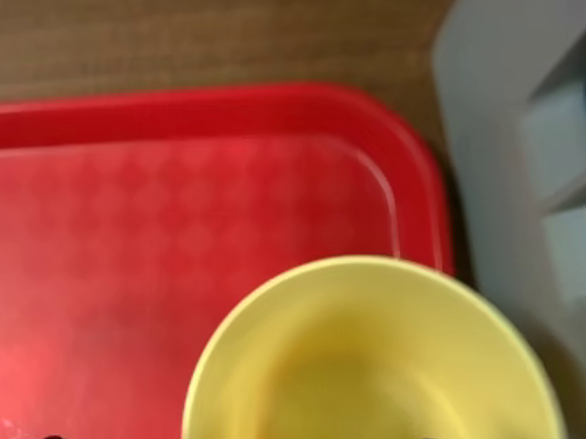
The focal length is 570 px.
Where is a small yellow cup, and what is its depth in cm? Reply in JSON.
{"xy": [372, 415], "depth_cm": 18.7}
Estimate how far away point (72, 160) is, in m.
0.228
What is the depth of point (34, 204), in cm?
22.5
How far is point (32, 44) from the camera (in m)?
0.248
